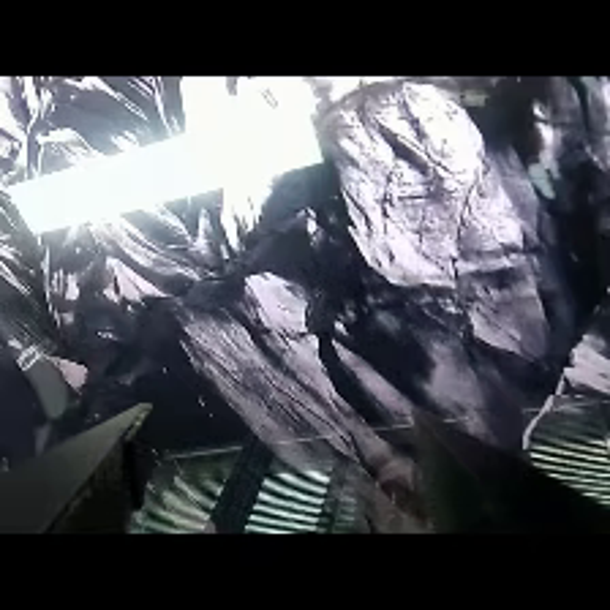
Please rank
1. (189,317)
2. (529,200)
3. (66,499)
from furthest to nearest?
(189,317)
(529,200)
(66,499)

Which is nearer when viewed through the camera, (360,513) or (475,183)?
(475,183)

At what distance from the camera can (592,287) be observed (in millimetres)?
243

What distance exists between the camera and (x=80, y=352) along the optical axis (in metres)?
0.34

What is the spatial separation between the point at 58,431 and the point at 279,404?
0.464ft

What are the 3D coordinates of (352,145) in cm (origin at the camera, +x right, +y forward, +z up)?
(3.3, 23.9, 7.4)

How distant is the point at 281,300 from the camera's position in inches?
11.24

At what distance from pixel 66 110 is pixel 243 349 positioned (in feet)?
0.43

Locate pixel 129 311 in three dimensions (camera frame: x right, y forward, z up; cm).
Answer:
(-6.8, 31.3, 1.4)

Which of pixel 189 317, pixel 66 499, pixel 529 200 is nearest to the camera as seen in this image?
pixel 66 499

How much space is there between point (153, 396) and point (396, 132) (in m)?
0.19

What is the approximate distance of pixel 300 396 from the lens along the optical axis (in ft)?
1.02

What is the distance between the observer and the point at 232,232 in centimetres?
27.4

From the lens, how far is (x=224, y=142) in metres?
0.25

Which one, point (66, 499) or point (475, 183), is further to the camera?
point (475, 183)

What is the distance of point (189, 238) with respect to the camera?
28.1 centimetres

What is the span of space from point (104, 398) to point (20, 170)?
0.13 metres

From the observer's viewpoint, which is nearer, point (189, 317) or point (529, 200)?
point (529, 200)

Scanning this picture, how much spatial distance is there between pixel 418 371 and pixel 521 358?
44 mm

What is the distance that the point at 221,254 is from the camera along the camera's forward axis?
0.924ft

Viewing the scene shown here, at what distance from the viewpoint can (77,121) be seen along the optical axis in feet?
0.87

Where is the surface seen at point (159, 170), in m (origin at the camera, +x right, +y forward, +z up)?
(-0.045, 0.267, 0.072)

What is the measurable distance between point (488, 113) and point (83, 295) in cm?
20.3
